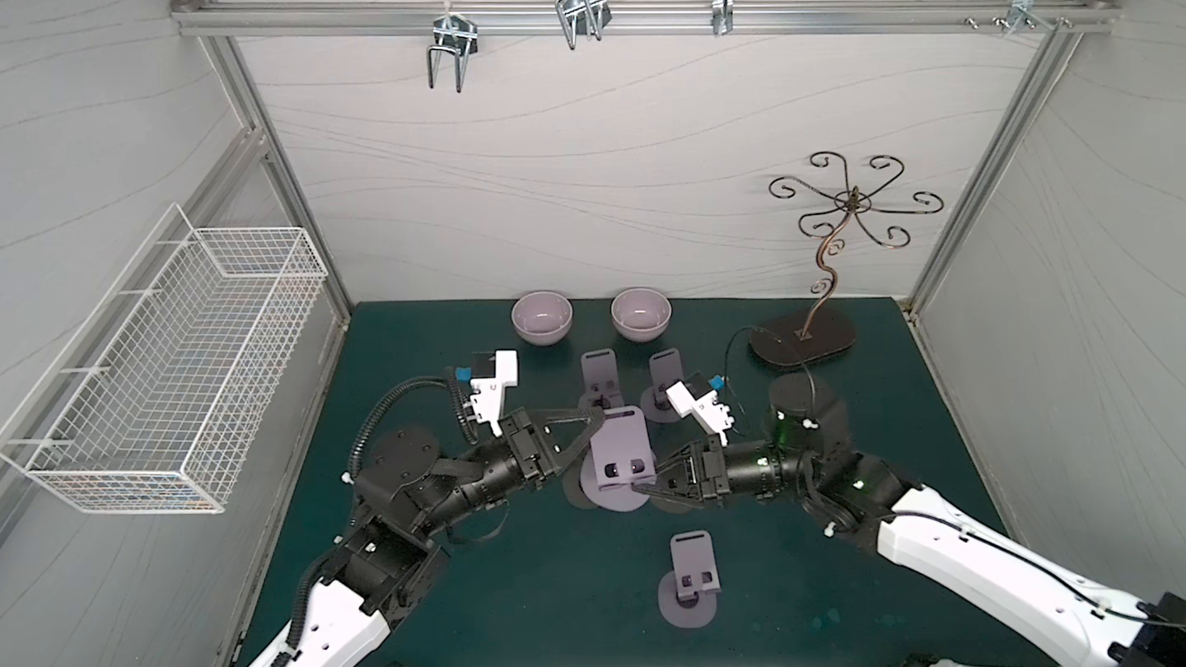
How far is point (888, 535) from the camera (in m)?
0.533
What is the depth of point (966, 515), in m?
0.527
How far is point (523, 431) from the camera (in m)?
0.555
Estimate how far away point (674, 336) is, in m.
1.171
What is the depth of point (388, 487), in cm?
48.1
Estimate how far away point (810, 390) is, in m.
0.585
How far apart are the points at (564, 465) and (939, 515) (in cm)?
33.7
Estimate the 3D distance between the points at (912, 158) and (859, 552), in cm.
71.8
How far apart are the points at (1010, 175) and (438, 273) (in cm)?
104.8
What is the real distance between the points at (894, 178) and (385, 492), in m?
0.893
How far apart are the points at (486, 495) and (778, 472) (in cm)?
29.4
